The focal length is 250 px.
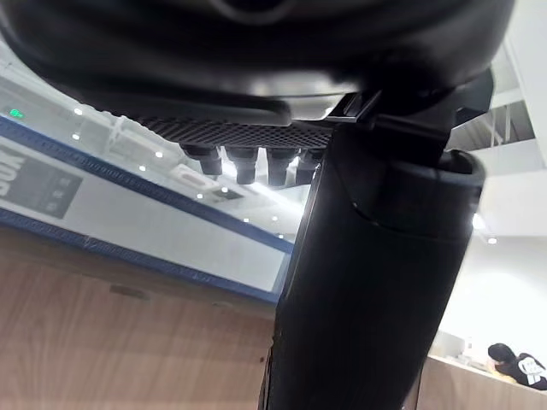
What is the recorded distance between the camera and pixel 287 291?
6.1 cm

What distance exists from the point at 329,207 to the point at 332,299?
1.7 cm

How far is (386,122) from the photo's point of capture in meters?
0.045

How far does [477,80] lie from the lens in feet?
0.172

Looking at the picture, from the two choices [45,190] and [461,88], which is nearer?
[461,88]

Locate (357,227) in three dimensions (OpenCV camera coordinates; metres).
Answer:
(0.013, 0.002, 0.045)

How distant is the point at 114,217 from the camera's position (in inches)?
6.49

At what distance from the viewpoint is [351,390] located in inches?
2.04

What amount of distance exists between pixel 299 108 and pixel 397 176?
27 millimetres

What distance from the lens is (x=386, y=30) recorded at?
1.44 inches

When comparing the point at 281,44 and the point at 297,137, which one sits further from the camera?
the point at 297,137

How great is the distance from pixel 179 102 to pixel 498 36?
0.056 m

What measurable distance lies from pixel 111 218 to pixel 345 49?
6.89 inches

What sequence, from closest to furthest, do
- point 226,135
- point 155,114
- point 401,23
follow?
point 401,23
point 155,114
point 226,135

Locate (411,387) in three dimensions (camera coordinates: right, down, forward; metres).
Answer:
(0.026, 0.035, 0.053)

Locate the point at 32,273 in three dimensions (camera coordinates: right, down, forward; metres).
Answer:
(-0.188, 0.042, 0.191)

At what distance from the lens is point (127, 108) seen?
5.3cm

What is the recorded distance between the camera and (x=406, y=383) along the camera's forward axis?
51 millimetres

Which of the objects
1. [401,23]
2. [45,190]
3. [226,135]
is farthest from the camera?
[45,190]

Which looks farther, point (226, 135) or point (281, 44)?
point (226, 135)

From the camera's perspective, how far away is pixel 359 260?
0.046 meters

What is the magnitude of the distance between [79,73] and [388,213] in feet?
0.184
